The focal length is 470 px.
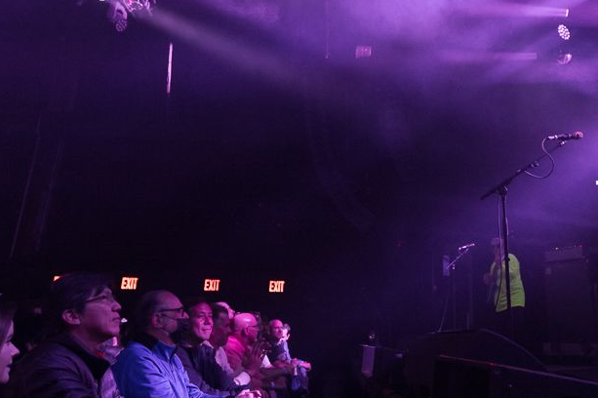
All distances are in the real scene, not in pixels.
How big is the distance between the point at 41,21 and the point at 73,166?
8.80ft

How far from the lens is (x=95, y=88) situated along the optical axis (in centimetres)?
979

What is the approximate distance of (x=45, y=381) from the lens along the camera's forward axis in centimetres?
245

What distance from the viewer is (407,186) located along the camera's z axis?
24.9 ft

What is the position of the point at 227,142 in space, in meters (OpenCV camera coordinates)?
(-1.31, -1.16, 10.17)

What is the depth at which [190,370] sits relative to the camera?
4638 mm

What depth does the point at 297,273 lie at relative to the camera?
1090 cm

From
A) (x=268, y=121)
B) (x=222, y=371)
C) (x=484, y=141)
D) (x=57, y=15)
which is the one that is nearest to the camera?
(x=222, y=371)

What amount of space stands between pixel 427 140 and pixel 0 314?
5995mm

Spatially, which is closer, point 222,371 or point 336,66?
point 222,371

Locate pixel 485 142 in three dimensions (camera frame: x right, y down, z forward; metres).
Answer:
(3.02, -0.91, 7.14)

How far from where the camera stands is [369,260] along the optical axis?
34.5 feet

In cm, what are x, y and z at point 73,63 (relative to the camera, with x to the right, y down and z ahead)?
(-393, -250, 969)

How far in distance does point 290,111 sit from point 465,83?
3.98 meters

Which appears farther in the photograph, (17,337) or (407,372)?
(17,337)

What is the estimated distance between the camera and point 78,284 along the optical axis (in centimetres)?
311

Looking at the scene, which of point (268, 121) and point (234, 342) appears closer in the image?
point (234, 342)

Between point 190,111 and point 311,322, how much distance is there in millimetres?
5167

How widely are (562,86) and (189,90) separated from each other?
269 inches

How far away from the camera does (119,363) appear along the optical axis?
366cm

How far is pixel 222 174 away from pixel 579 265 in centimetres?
714

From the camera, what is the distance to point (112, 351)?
4797 mm

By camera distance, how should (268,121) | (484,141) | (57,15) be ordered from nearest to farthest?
(484,141)
(57,15)
(268,121)
